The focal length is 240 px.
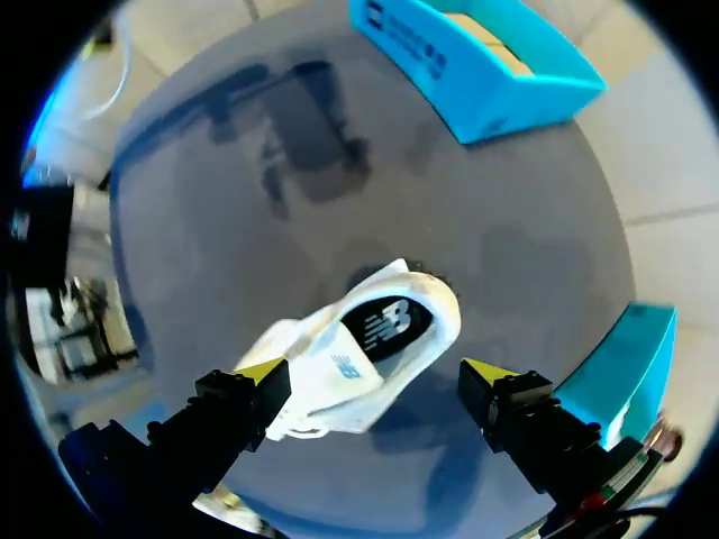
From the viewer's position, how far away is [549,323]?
27.4 centimetres

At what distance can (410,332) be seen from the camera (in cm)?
22.1

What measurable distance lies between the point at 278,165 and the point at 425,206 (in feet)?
0.63

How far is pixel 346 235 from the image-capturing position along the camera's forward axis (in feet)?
0.86

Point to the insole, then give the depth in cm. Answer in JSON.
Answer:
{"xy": [385, 325], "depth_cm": 22.4}

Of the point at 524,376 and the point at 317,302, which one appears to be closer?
the point at 524,376

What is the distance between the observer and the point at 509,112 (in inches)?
7.70

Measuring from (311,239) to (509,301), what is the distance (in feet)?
0.84

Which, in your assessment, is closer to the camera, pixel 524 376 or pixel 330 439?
pixel 524 376

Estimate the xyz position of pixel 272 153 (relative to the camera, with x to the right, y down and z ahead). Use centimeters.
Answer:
(-13.5, -16.2, 26.0)

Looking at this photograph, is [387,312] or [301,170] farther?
[301,170]

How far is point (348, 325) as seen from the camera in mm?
224

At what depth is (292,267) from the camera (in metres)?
0.26

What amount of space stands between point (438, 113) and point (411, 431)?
17.29 inches

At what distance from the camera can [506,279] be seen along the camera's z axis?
270mm

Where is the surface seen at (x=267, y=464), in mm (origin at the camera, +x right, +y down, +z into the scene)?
(-173, 303, 261)

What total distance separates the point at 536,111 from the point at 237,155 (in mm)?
417

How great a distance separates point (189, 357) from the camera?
0.26 meters
